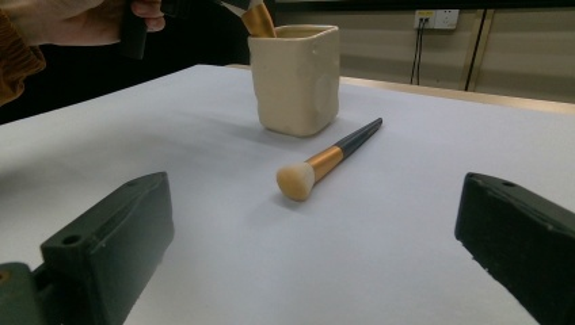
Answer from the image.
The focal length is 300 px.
**the cream square cup at [294, 61] broader than 3in**
yes

**distance camera the makeup brush at [299, 175]**
about 9.1in

**At what distance from the camera does the gold ferrule at [256, 18] appear?**
about 11.7in

